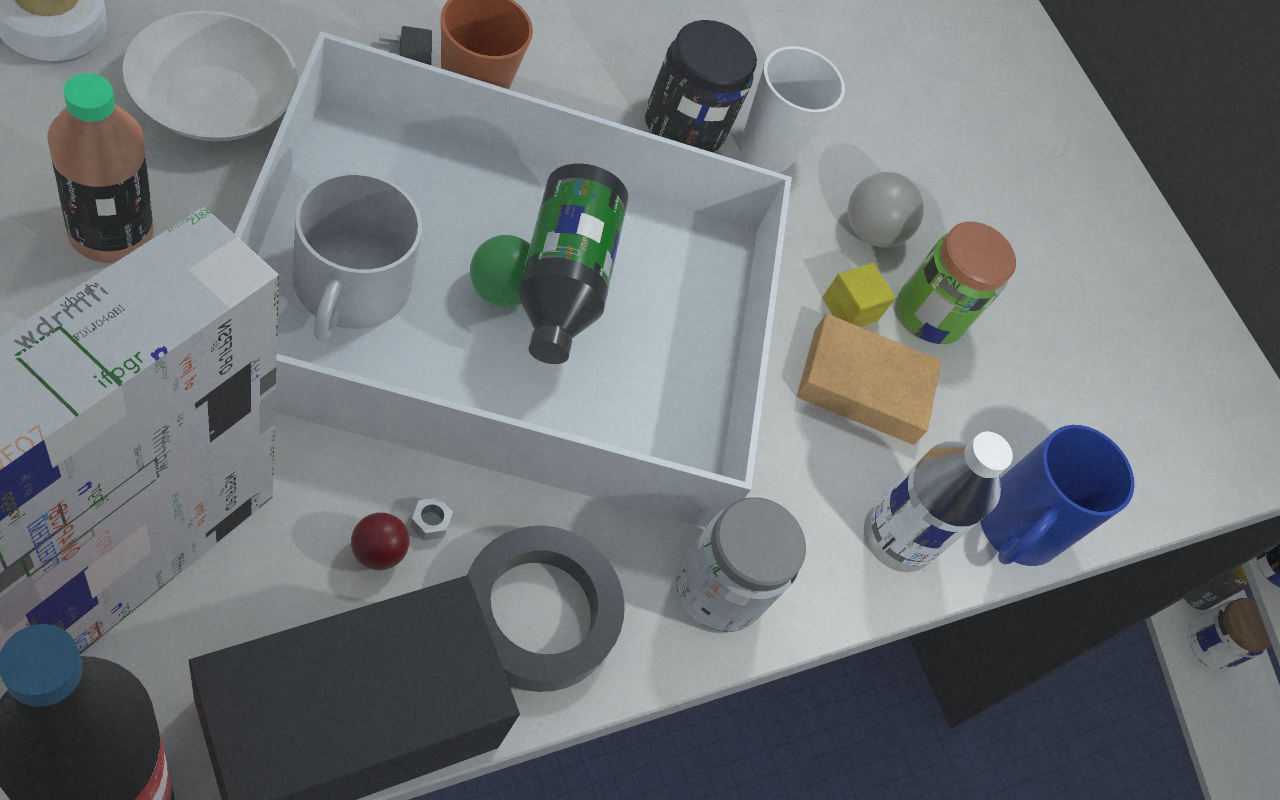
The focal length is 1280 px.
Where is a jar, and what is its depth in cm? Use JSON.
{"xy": [701, 85], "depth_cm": 107.9}
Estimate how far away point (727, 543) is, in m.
0.867
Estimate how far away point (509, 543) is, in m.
0.904
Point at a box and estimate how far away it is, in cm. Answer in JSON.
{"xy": [355, 699], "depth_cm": 76.3}
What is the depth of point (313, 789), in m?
0.739
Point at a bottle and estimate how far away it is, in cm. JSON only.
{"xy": [100, 172], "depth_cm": 86.7}
